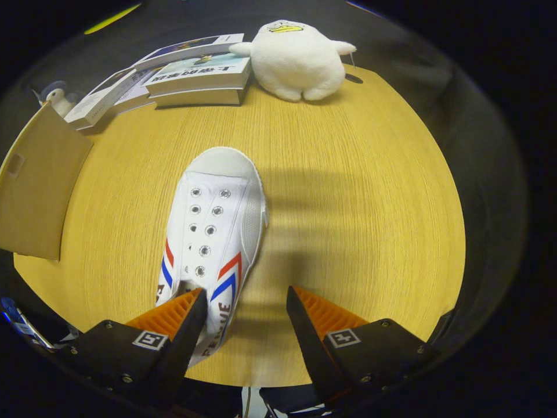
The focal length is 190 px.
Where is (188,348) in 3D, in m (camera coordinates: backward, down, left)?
(-0.072, 0.094, 0.048)

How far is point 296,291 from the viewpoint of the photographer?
0.136 meters

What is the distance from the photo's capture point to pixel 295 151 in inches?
9.25

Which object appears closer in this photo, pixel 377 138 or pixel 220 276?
pixel 220 276

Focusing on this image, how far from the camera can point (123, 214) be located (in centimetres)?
18.4

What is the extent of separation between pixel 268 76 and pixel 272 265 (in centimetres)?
29.7

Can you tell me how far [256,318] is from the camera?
164mm

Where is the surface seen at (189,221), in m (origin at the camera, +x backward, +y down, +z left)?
(-0.138, 0.011, 0.070)

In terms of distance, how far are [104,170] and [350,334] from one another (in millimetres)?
371

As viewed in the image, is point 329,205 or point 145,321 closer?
point 145,321

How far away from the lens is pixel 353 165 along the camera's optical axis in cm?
23.7

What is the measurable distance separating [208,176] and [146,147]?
170mm

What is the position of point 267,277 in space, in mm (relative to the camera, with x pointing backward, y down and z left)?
(-180, 78, 9)

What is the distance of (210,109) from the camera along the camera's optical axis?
0.254 m

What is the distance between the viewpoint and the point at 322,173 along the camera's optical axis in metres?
0.227

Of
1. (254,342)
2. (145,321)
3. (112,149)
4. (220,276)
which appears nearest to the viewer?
(145,321)

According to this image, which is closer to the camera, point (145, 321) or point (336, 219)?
point (145, 321)

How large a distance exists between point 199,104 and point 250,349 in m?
0.396

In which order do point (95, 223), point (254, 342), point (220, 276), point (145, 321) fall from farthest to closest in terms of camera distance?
point (95, 223) > point (254, 342) > point (220, 276) > point (145, 321)

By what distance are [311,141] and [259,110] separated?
100 millimetres

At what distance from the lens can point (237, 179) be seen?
0.503 feet

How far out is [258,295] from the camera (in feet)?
0.566

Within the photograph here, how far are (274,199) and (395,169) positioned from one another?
0.652 ft
